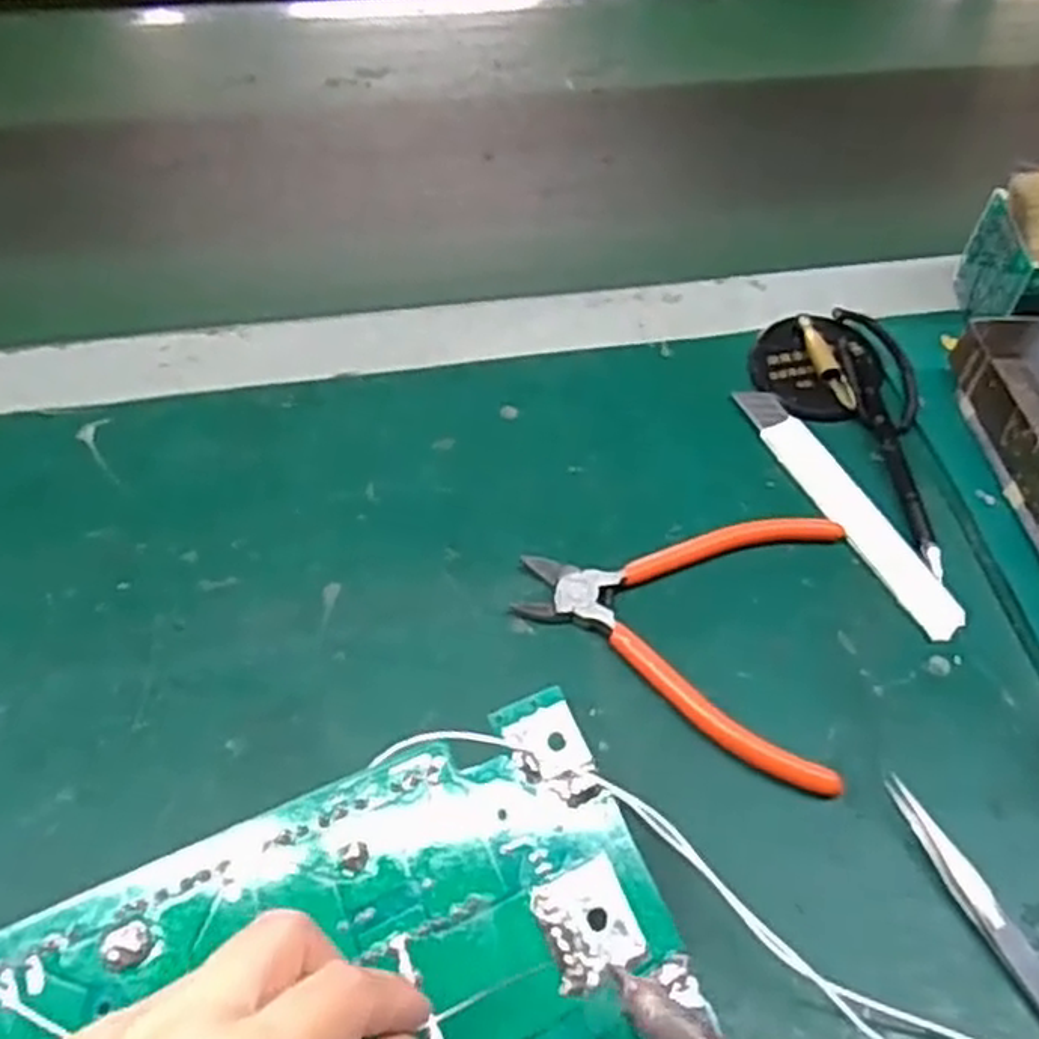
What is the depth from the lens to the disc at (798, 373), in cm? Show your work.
Edges: (748, 368), (883, 369)
Actual size across the line of sight ~ 7.1 cm
Size in the image = sqrt((883 - 748)**2 + (369 - 368)**2) = 135 px
Focal length ~ 970 px
Distance from the camera = focal length * actual size / size in the image = 970 * 7.1 / 135 = 51.0 cm
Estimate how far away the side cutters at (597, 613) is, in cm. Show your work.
Edges: (520, 560), (842, 792)
Actual size across the line of sight ~ 16.7 cm
Size in the image = sqrt((842 - 520)**2 + (792 - 560)**2) = 397 px
Distance from the camera = focal length * actual size / size in the image = 970 * 16.7 / 397 = 40.8 cm
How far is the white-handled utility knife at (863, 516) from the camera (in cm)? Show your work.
Edges: (746, 391), (956, 634)
Actual size across the line of sight ~ 15.2 cm
Size in the image = sqrt((956 - 746)**2 + (634 - 391)**2) = 321 px
Distance from the camera = focal length * actual size / size in the image = 970 * 15.2 / 321 = 45.9 cm
